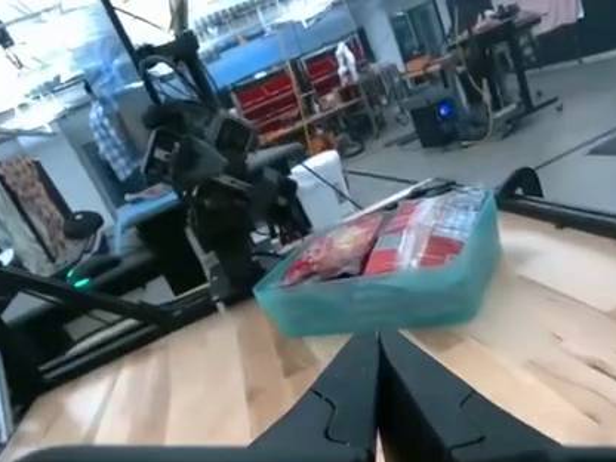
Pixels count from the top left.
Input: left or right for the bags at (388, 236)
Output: Right for the bags at (388, 236).
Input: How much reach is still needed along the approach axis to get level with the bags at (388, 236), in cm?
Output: Estimated 40.5 cm.
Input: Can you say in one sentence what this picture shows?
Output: A teal bin holding red packages sits on a wooden tabletop next to a black robot arm, with a cluttered workshop behind it.
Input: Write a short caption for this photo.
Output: Bin of red packages in a robot workshop
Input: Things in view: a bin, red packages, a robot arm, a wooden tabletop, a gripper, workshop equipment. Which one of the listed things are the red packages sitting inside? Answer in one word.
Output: Bin
